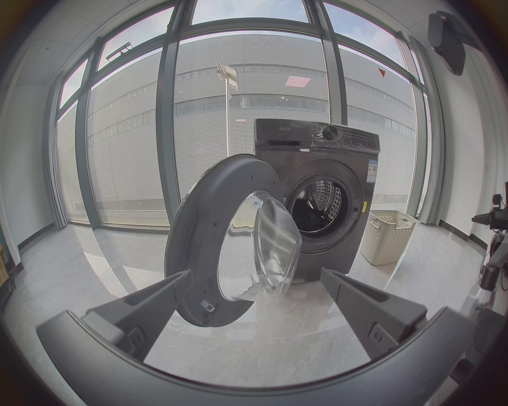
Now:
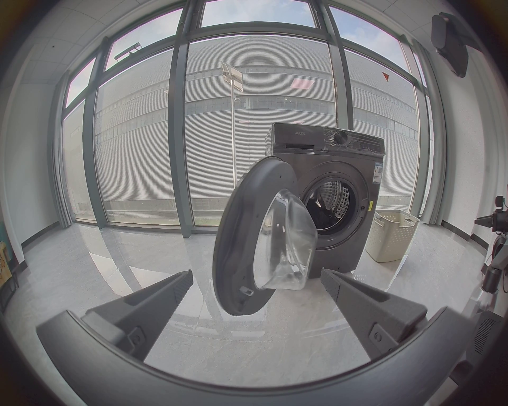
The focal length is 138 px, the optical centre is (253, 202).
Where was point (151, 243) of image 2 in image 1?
[141, 245]
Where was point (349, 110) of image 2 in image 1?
[343, 107]
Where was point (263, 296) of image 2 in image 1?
[236, 307]
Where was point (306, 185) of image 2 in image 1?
[292, 185]
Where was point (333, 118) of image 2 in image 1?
[328, 116]
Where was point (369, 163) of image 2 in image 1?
[362, 160]
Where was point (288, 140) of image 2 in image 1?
[272, 137]
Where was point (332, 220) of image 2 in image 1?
[325, 221]
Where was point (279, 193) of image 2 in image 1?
[251, 196]
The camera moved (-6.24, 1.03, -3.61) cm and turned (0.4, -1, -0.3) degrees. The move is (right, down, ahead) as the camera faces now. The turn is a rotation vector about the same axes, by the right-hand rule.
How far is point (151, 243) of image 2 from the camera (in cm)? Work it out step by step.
In image 1: (141, 245)
Lens distortion: too large to triangulate
Depth ≈ 108.7 cm
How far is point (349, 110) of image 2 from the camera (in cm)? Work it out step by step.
In image 1: (343, 107)
Lens distortion: too large to triangulate
Depth ≈ 86.5 cm
